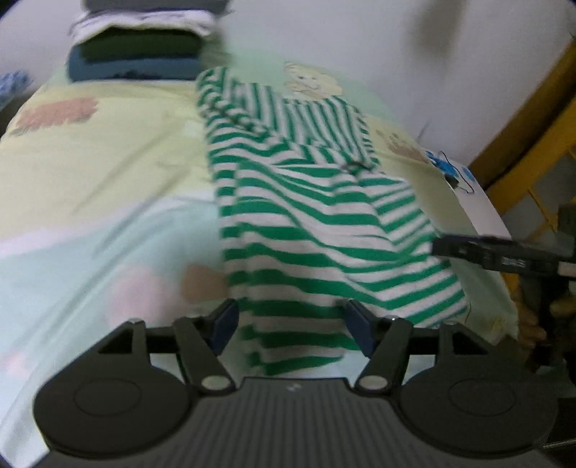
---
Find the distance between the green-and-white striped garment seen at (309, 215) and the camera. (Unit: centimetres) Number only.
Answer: 22.9
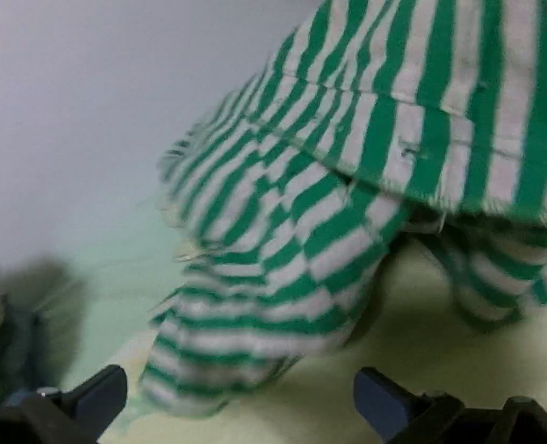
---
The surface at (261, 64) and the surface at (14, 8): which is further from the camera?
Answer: surface at (261, 64)
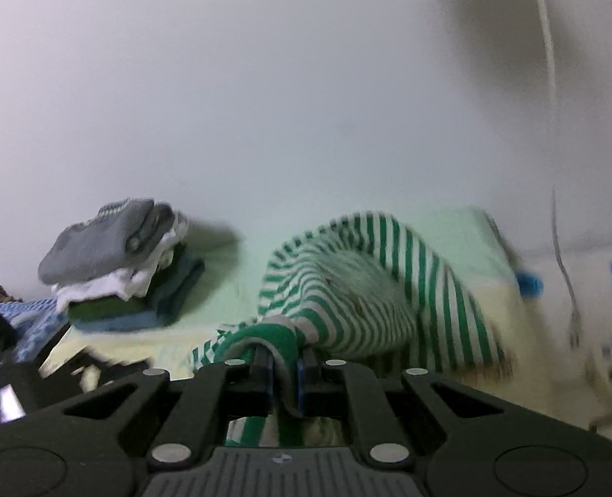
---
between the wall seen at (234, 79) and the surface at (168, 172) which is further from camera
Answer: surface at (168, 172)
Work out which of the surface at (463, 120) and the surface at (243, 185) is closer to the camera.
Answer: surface at (463, 120)
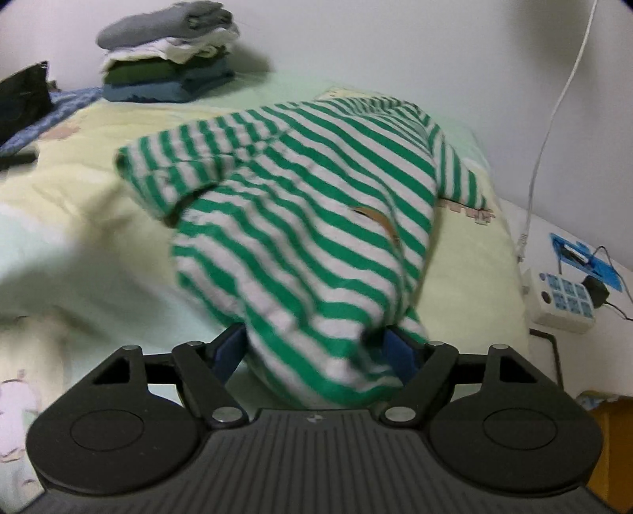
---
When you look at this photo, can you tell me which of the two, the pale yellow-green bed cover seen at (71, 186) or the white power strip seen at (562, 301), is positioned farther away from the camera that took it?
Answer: white power strip
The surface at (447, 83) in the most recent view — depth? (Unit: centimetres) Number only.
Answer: 45.6
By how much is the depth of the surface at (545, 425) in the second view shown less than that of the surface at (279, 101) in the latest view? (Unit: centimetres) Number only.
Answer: 36.4
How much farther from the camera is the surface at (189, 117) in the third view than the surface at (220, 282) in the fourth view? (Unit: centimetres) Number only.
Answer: 43.3
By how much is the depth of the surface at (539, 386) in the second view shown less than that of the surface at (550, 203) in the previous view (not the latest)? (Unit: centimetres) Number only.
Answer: 41.7
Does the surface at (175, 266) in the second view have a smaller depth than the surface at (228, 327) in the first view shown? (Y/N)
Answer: N
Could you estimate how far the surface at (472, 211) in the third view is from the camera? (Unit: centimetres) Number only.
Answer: 57.3
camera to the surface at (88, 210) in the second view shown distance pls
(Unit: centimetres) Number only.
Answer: 47.1
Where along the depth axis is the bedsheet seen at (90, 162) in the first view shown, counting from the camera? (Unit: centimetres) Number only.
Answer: 20.0
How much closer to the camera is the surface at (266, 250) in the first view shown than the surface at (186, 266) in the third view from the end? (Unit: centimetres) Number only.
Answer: 16.3
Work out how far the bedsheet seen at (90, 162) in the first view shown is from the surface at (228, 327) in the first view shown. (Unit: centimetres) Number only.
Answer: 22.5
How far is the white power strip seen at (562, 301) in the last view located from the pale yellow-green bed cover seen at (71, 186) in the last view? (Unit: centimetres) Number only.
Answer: 70.5
